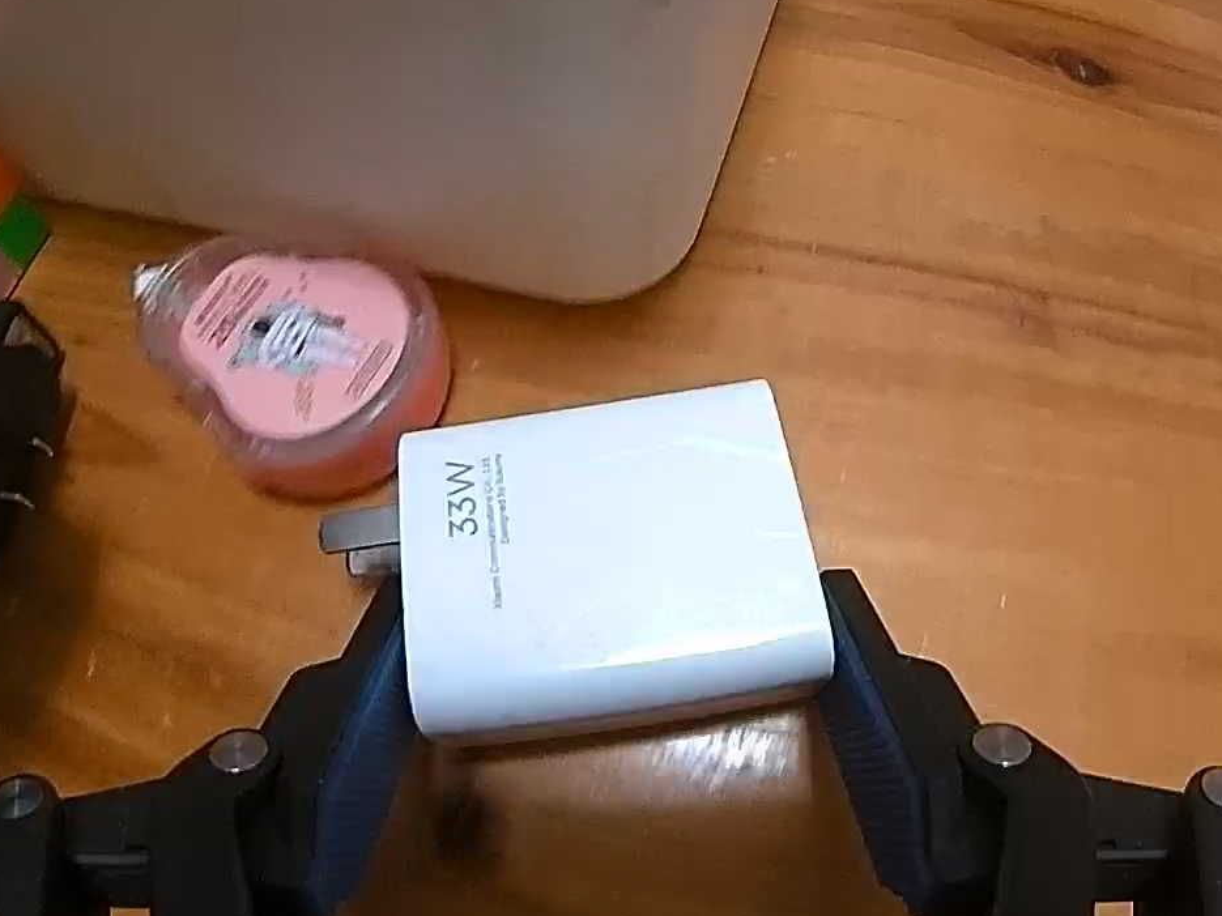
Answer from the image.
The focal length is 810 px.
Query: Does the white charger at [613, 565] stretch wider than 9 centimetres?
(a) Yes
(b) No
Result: (b) No
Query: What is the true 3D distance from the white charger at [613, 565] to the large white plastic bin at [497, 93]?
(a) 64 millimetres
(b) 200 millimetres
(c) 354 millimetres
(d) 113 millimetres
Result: (a) 64 millimetres
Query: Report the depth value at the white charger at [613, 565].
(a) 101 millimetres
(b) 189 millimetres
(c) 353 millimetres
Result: (a) 101 millimetres
